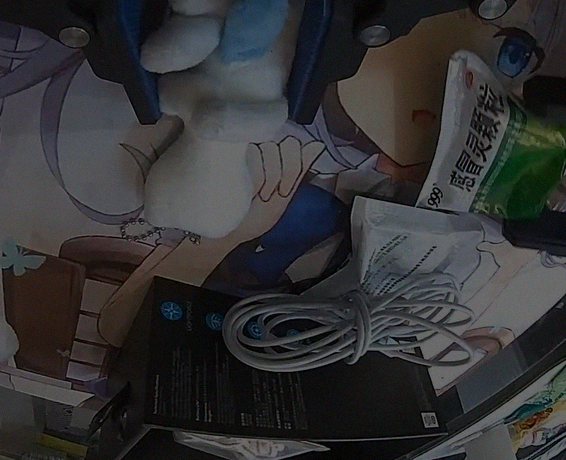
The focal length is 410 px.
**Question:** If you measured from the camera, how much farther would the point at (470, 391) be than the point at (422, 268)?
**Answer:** 20.7 cm

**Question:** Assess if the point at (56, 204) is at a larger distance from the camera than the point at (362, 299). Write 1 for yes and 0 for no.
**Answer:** 0

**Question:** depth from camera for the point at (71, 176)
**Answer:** 13.9 cm

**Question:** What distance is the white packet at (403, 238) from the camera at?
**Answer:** 16.7 cm

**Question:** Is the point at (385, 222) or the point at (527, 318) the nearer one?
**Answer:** The point at (385, 222)

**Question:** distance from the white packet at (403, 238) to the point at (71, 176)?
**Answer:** 13.7 cm

